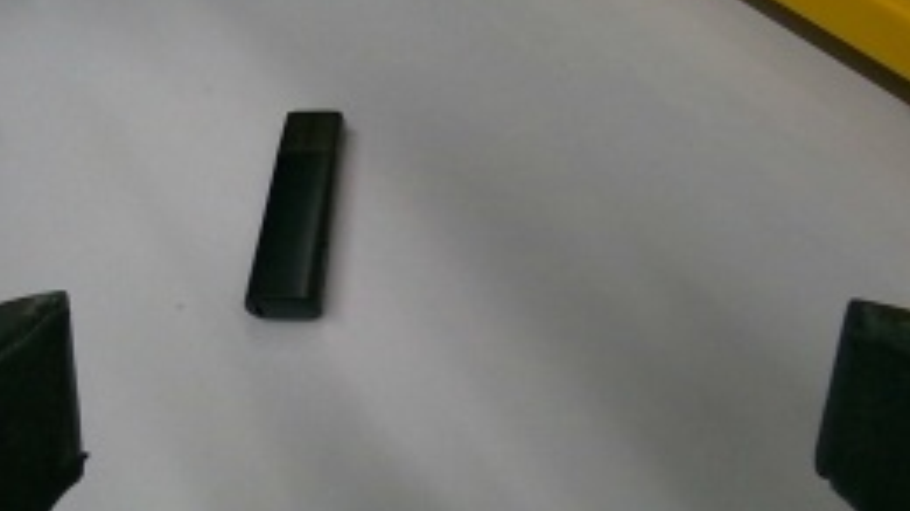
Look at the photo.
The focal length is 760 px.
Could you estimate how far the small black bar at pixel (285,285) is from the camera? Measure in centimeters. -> It's roughly 17.8 centimeters from the lens.
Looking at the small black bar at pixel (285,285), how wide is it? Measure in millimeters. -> About 16 millimeters across.
